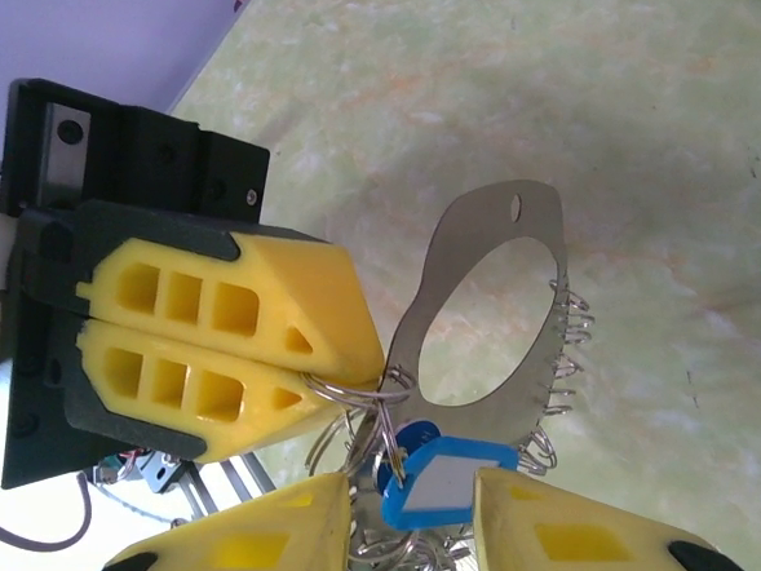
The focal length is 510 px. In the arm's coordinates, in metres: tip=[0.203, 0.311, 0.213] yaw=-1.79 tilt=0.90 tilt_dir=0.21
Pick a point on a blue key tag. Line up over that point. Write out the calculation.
Blue key tag: pixel (433, 496)
Spot straight below the gripper: (448, 492)
Offset right in the image ~ -0.004 m
Offset up in the image ~ -0.001 m
Image right, in the arm's axes = (cos(yaw), sin(yaw)) = (cos(-1.79), sin(-1.79)) = (-0.217, -0.976)
Image up, in the arm's axes = (-sin(yaw), cos(yaw)) = (0.976, -0.217)
Move = offset right * image right + offset up * image up = -0.004 * (-0.217, -0.976) + (-0.001) * (0.976, -0.217) = (0.000, 0.004) m
Target = tip + move = (0.203, 0.311) + (0.000, 0.004) = (0.203, 0.315) m
Distance to move = sqrt(0.000**2 + 0.004**2) = 0.004 m
Lined up to begin with (within 0.02 m)? 0.004 < 0.02, so yes
